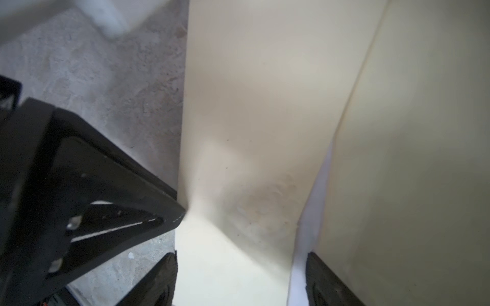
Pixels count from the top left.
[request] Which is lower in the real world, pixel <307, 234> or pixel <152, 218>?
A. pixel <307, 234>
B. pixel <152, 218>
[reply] A
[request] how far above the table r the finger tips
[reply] 1.8 cm.
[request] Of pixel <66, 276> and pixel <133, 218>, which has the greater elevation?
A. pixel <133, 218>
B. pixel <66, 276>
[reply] B
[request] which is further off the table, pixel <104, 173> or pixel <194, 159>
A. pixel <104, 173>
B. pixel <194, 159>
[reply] A
